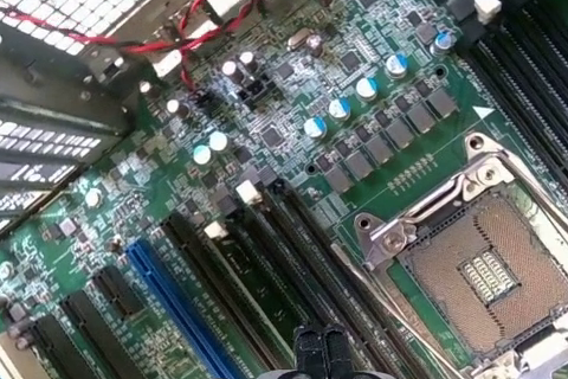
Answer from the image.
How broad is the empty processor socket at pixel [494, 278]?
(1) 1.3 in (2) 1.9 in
2
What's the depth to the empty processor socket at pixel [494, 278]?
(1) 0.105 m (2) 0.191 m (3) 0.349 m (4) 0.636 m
2
